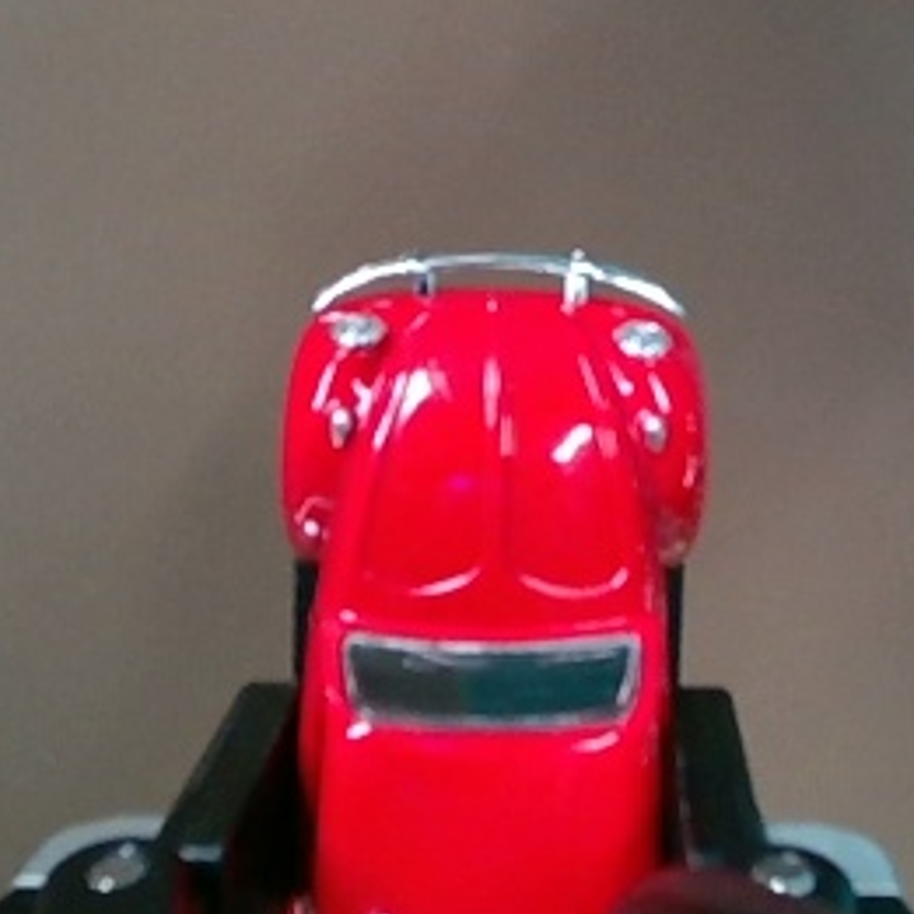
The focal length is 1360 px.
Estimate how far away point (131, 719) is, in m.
0.23
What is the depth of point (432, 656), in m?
0.13
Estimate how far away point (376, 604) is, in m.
0.14
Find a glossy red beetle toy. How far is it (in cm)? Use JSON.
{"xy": [495, 411], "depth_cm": 13.9}
